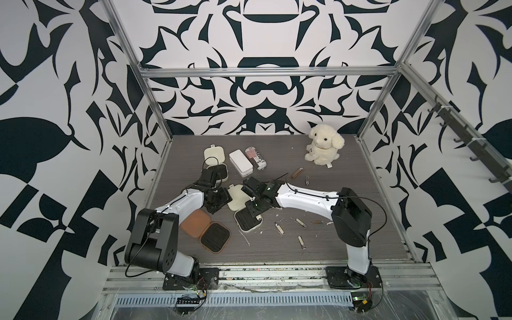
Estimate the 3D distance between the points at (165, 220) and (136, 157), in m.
0.628
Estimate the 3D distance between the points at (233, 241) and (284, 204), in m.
0.364
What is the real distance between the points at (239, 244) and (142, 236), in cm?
46.9
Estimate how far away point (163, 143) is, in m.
1.251
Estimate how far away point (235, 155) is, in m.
1.073
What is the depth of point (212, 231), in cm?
85.7
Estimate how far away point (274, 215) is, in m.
0.918
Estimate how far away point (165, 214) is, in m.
0.482
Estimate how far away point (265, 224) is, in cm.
88.5
